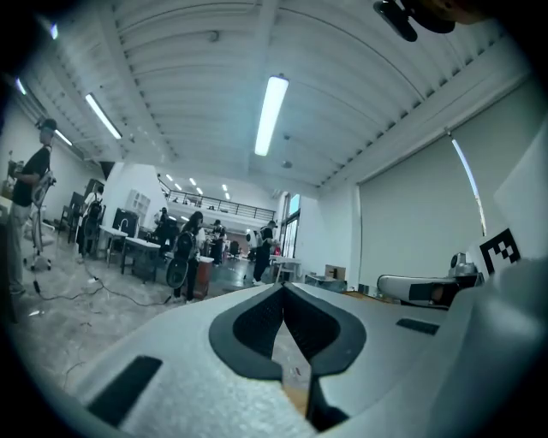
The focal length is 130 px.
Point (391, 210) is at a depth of 59.8 inches.
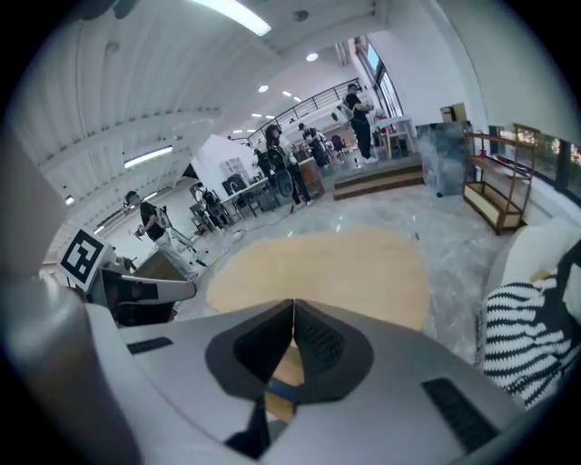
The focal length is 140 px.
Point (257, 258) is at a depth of 29.1 inches.
